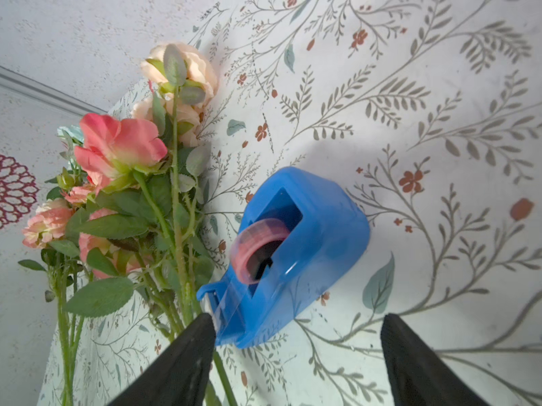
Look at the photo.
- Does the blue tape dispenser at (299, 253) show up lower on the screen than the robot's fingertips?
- No.
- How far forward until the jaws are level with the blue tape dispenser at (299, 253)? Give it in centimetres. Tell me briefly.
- 2.6 centimetres from the fingertips.
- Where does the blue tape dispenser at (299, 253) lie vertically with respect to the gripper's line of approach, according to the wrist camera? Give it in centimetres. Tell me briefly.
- A correction of 1.5 centimetres up.
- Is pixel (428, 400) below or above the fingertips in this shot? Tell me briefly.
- Pixel (428, 400) appears below the fingertips in the shot.
